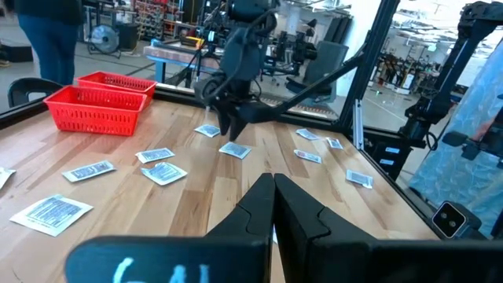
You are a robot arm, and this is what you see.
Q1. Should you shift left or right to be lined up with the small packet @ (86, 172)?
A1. Left.

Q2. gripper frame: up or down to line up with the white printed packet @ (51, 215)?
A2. The gripper should go down.

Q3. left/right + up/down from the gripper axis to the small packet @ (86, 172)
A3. The gripper should go 0.257 metres to the left and 0.111 metres down.

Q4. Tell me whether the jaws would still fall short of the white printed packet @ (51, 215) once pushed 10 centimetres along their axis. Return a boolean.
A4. true

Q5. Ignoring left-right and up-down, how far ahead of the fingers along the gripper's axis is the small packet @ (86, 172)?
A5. 0.238 metres from the fingertips.

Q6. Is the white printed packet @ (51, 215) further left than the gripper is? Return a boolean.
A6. true

